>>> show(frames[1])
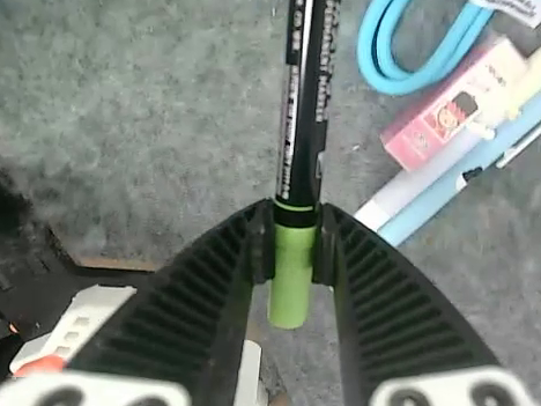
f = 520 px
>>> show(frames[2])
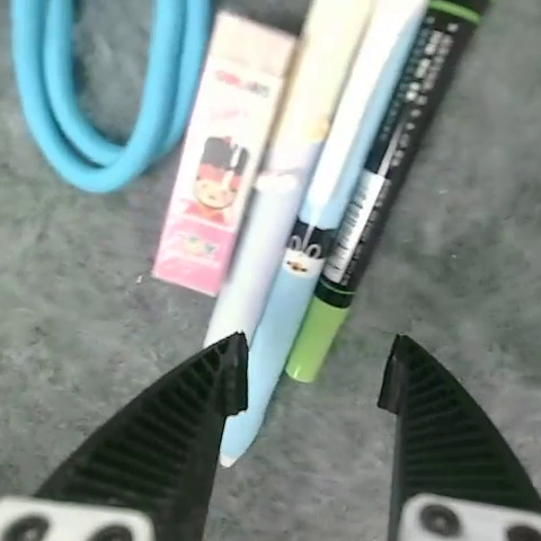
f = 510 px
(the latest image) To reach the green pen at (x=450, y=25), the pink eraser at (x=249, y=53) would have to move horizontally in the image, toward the right.
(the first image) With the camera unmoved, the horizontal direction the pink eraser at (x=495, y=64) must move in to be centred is left.
